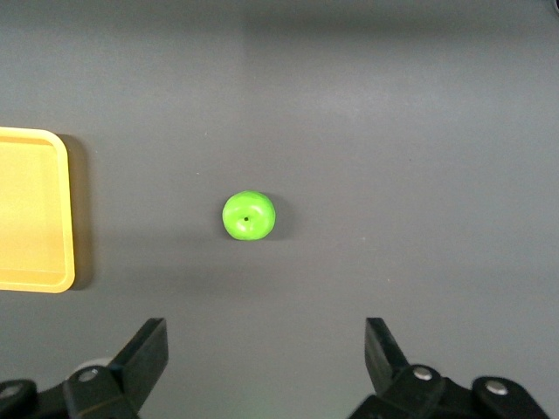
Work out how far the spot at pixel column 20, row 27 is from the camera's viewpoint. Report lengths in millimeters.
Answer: 502 mm
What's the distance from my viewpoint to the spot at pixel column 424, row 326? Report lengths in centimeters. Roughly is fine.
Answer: 60 cm
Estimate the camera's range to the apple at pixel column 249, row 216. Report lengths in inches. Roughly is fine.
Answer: 19 in
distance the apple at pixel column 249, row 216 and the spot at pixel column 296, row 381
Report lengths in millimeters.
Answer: 344 mm
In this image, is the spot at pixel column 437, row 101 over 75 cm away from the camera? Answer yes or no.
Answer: no
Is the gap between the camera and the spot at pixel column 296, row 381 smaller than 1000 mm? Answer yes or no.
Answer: yes
